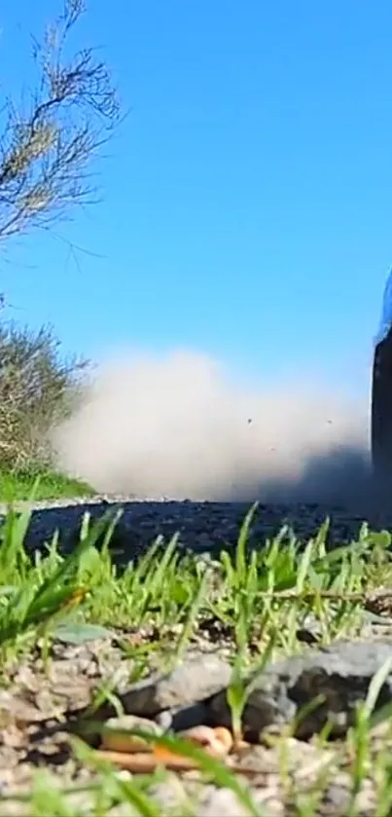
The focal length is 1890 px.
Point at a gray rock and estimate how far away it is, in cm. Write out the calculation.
Location: (178, 686)
Endpoints: (124, 706), (229, 666)
Size in the image = √((229 − 124)² + (706 − 666)²) = 112 px
Real size ≈ 6.0 cm
Distance from the camera = focal length × real size / size in the image = 1890 × 6.0 / 112 = 101.2 cm
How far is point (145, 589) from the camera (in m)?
1.327
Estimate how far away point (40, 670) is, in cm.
110.8
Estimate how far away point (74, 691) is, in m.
1.064
